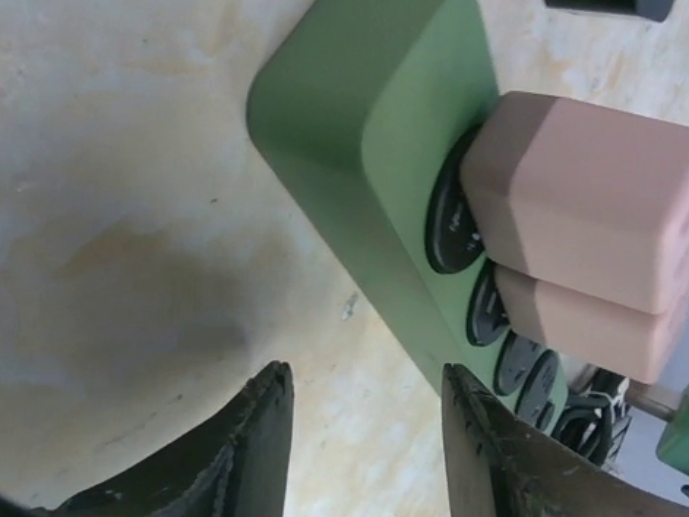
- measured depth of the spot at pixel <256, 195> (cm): 13.8
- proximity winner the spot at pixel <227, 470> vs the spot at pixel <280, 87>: spot at pixel <227, 470>
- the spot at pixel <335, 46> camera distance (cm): 12.3
